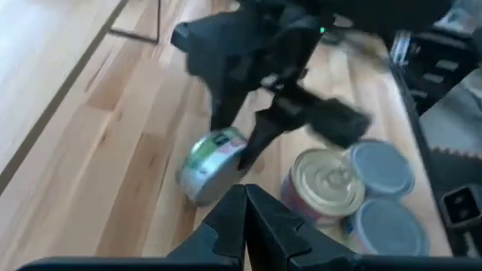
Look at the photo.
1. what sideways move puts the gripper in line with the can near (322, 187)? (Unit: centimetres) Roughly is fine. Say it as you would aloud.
Ten centimetres to the right
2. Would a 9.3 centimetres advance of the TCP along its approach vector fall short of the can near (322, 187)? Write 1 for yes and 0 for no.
1
